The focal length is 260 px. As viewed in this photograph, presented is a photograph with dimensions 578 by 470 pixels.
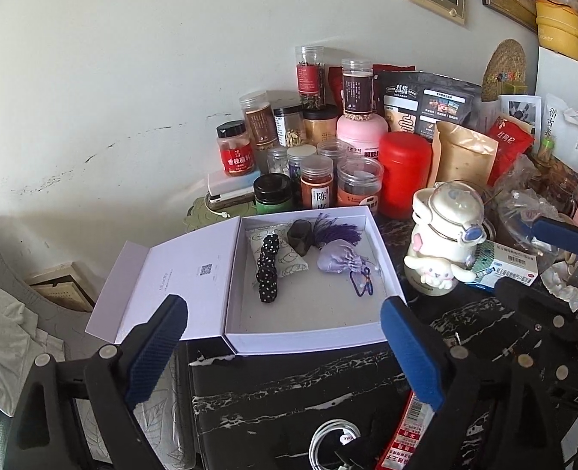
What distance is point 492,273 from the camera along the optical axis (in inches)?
12.66

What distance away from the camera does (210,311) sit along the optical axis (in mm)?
320

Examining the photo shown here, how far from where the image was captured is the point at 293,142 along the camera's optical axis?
1.672 feet

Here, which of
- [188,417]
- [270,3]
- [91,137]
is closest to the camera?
[188,417]

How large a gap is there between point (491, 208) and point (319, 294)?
37.7 centimetres

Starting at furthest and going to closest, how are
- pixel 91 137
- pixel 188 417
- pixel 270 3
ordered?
pixel 91 137 → pixel 270 3 → pixel 188 417

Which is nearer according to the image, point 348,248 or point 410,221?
point 348,248

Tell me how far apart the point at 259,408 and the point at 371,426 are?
0.138 metres

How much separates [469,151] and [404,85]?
0.196 meters

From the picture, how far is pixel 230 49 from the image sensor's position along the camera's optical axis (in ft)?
1.397

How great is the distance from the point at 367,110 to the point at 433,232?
281 millimetres

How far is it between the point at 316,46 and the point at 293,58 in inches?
2.44

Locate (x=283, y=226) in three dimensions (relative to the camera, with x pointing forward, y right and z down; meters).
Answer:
(0.444, -0.009, -0.014)

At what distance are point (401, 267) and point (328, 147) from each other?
0.858ft

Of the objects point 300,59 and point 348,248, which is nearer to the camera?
point 348,248

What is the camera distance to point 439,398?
0.187ft

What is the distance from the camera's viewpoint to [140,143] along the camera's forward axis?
1.626 ft

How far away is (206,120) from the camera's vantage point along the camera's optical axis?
51.0 centimetres

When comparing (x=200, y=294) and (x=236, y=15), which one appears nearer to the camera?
(x=200, y=294)

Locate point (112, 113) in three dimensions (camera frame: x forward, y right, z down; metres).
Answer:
(0.430, -0.383, -0.257)

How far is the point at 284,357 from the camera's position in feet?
1.064

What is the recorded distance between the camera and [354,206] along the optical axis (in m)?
0.452

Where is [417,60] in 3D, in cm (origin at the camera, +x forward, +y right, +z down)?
(51.5, 34.1, -44.9)
